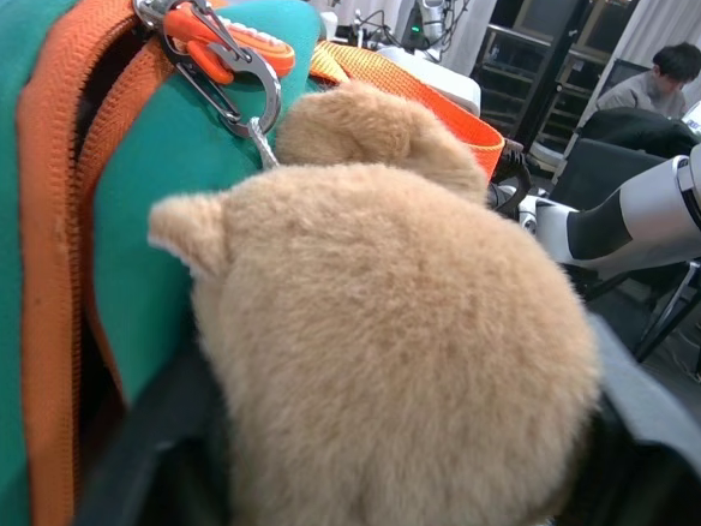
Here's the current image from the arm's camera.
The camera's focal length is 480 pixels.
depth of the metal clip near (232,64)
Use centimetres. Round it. It's roughly 9 cm from the lens.
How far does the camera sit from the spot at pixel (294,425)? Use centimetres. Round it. Estimated at 6 cm.
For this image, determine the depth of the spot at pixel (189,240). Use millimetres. Somewhere near 66 mm.
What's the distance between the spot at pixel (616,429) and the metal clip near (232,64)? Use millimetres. They're about 88 mm apart.
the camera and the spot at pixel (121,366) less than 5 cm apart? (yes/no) no
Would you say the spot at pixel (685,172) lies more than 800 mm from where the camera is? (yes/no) no
